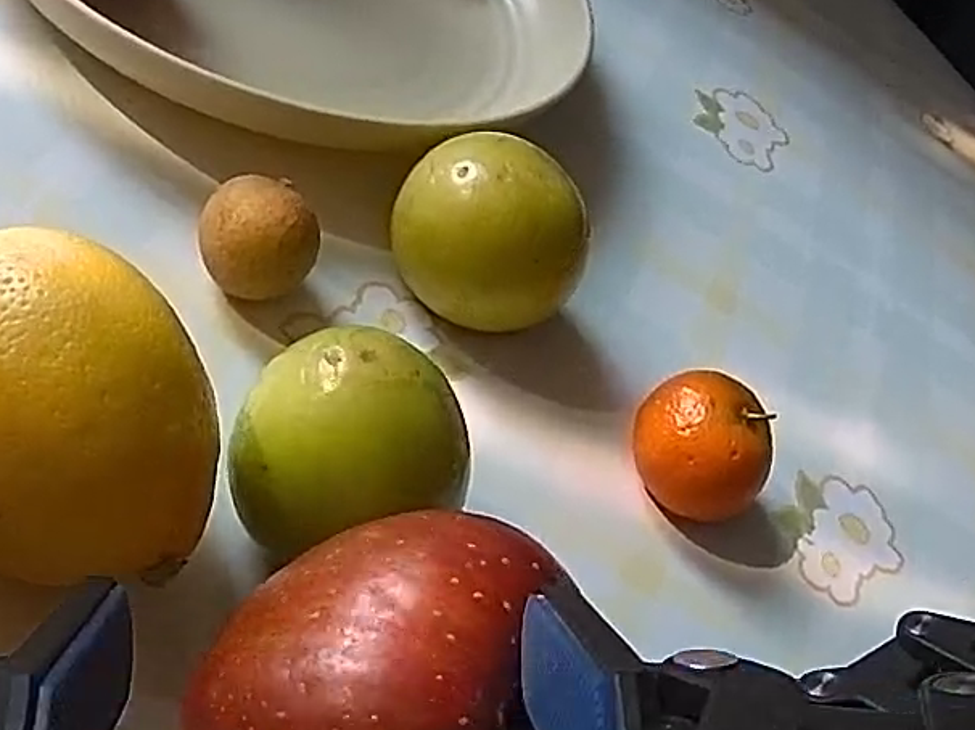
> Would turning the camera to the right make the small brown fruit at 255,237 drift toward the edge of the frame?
Yes.
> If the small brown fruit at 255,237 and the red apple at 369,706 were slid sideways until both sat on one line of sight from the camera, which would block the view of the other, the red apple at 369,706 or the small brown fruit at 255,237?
The red apple.
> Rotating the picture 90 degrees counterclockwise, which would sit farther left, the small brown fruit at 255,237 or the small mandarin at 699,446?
The small brown fruit.
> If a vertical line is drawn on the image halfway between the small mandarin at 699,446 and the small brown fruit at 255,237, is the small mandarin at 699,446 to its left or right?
Right.
